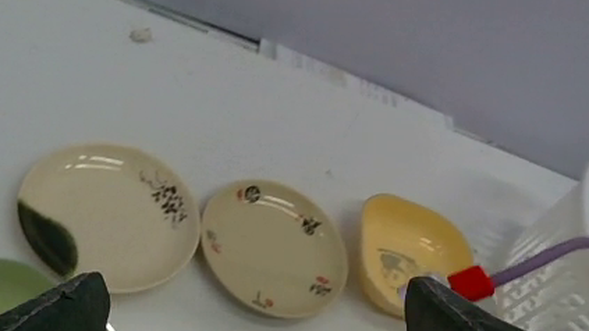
- Let me know whether the tan plate located at <273, 248> exceeds 0.2m in width.
- Nope.
- Which has the lower depth value, the tan plate located at <273, 248> or the yellow plate located at <410, 241>?
- The tan plate.
